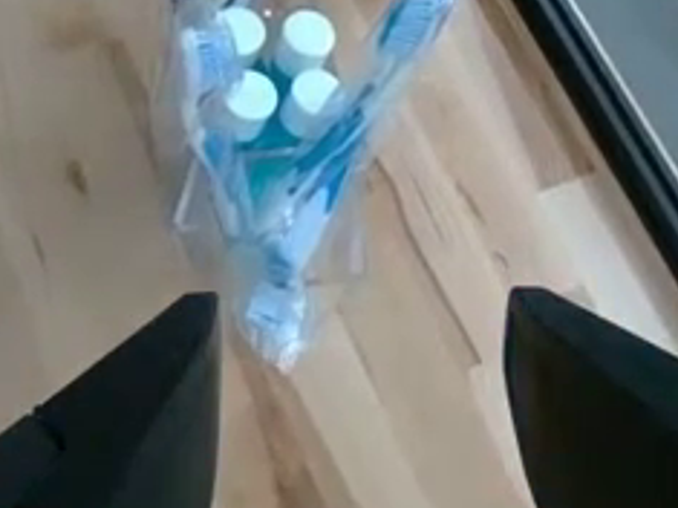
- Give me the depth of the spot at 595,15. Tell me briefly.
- 173.0 centimeters or so.
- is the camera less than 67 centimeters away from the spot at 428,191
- yes
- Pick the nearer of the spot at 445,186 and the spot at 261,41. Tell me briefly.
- That's the spot at 261,41.
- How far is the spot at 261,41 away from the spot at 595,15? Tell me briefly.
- 148.7 centimeters
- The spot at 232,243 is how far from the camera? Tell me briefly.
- It's about 39.4 centimeters away.
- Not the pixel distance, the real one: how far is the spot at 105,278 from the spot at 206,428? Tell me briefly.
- Approximately 34.3 centimeters.
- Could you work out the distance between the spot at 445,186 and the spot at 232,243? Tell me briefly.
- Around 14.4 centimeters.
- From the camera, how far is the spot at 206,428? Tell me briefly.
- Close to 9.4 centimeters.
